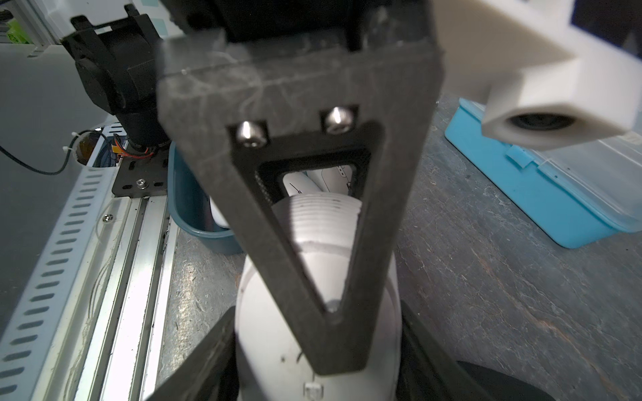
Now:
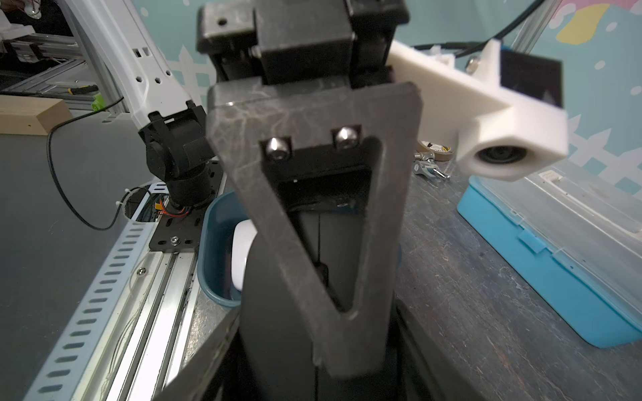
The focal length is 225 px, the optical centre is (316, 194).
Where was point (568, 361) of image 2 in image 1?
[542, 262]
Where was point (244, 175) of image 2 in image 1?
moved
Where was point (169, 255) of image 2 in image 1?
[138, 200]
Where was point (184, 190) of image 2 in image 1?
[142, 127]
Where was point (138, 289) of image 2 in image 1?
[107, 236]
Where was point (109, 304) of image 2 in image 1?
[76, 254]
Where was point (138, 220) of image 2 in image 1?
[95, 165]
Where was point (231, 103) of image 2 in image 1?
moved
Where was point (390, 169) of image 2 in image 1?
moved
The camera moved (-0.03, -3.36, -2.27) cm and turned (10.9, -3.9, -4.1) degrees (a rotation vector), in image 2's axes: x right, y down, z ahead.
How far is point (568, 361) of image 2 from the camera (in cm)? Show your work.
Same point in image 1: (542, 262)
Lens distortion: small, but non-square pixels can throw off triangulation
Estimated depth ≈ 28.0 cm
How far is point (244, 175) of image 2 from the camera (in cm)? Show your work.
Same point in image 1: it moved, so can't triangulate
Estimated depth ≈ 6.3 cm
